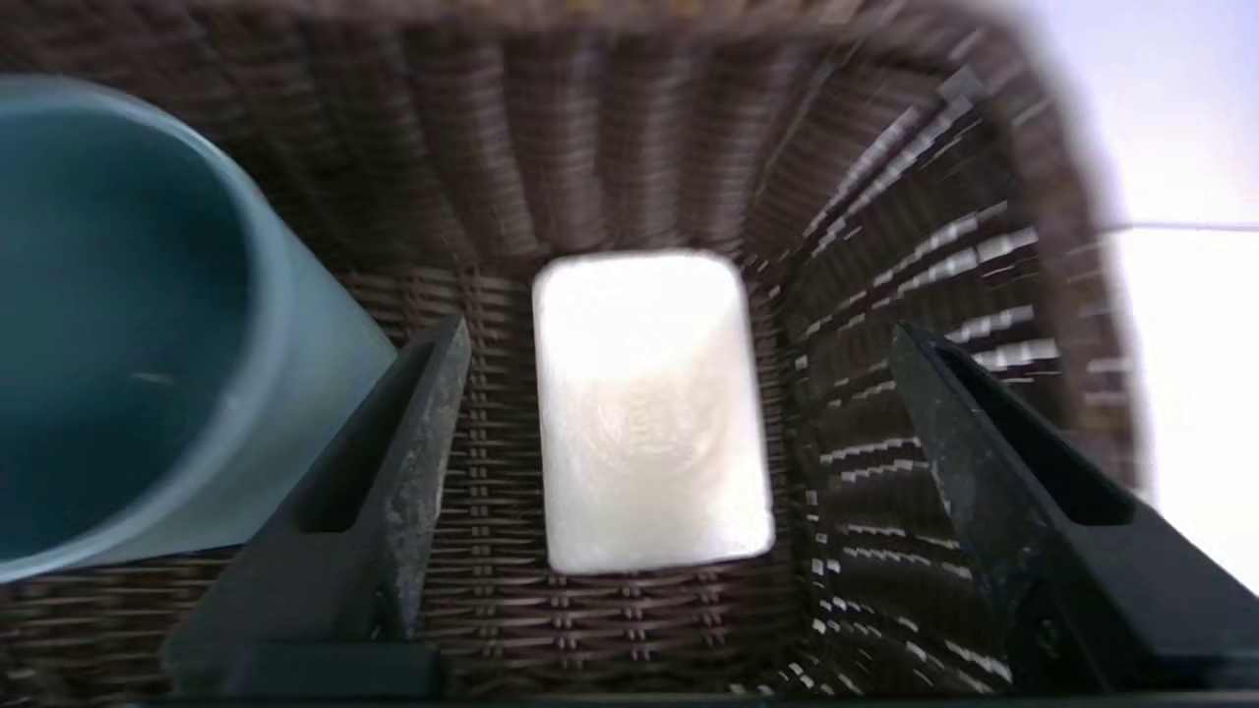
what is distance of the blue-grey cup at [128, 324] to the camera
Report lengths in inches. About 5.6 in.
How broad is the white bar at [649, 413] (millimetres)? About 61 mm.
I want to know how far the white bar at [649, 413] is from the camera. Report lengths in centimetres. About 17.2 cm.
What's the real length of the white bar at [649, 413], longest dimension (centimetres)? About 8.7 cm.
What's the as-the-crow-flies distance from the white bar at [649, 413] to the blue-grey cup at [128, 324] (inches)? About 4.9 in.
